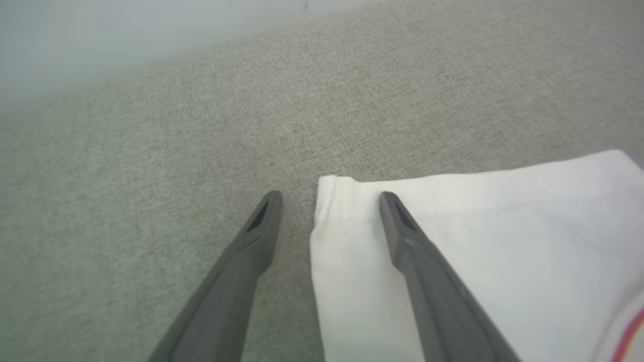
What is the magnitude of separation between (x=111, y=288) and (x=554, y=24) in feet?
1.033

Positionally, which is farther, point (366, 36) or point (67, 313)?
point (366, 36)

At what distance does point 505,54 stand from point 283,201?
0.173 meters

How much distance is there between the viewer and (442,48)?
158 millimetres

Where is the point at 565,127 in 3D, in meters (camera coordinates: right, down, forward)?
(0.134, -0.025, 0.128)

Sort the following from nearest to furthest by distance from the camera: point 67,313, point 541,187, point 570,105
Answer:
point 67,313, point 541,187, point 570,105

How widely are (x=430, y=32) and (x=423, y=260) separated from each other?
0.161 m

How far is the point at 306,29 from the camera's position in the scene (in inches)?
6.41

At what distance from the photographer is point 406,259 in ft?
0.249

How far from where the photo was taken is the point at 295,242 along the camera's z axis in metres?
0.096

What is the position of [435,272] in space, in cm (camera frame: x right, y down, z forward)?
(3.2, 2.7, 6.6)

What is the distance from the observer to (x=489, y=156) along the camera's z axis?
0.117 m

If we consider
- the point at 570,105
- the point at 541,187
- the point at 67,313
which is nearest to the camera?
the point at 67,313

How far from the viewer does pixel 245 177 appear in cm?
10.7

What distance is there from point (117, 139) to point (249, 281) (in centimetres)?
10.2

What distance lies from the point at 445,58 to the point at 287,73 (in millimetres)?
100

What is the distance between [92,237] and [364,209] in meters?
0.108

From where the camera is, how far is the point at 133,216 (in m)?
0.098

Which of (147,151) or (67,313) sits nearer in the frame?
(67,313)

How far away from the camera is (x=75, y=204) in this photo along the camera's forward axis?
10.0 centimetres

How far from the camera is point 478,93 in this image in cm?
13.8

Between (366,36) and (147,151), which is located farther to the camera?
(366,36)

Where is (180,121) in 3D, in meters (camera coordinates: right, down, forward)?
(-0.070, -0.026, 0.123)
